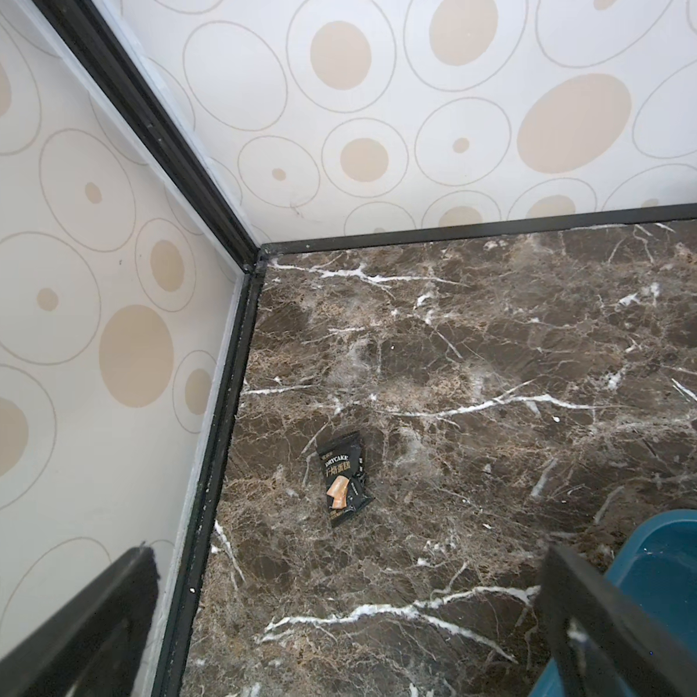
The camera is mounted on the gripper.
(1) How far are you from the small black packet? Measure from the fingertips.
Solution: Estimated at 12.5 in.
